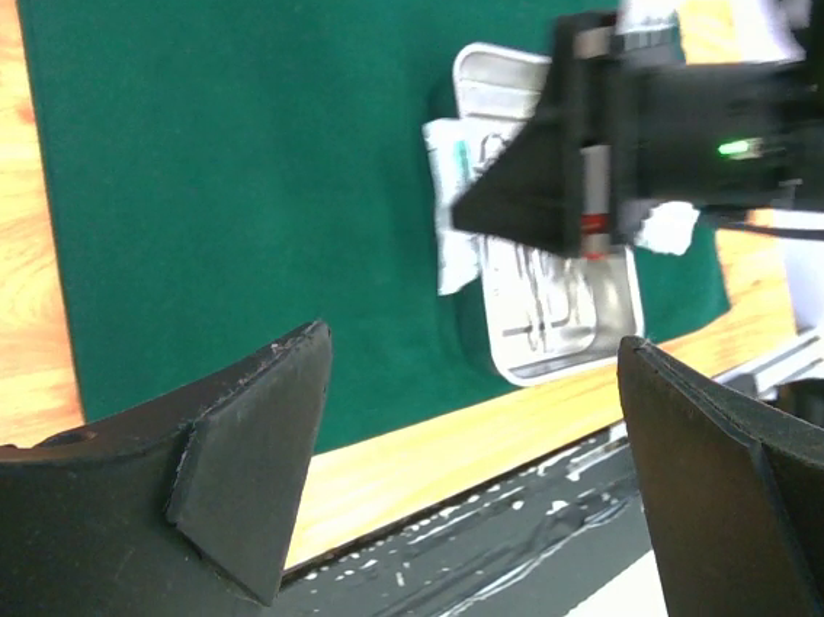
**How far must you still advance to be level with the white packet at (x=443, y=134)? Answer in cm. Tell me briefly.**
The white packet at (x=443, y=134): 25.4 cm.

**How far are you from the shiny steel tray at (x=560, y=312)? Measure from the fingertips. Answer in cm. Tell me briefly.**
32.9 cm.

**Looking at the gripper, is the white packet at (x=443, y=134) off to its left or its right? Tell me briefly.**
I'd say left.

